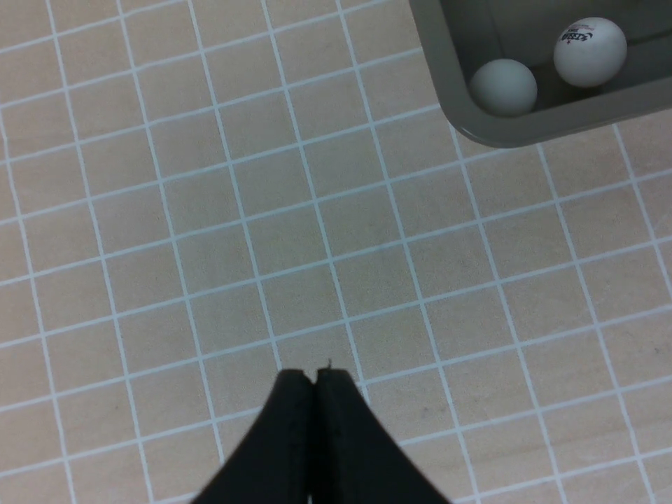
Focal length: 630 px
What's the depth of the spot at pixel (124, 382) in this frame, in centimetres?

39.1

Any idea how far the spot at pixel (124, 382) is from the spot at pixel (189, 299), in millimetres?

65

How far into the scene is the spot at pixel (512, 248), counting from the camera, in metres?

0.397

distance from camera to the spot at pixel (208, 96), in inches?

16.4

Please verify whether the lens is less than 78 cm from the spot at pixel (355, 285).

yes

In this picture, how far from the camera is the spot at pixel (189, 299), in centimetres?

39.8

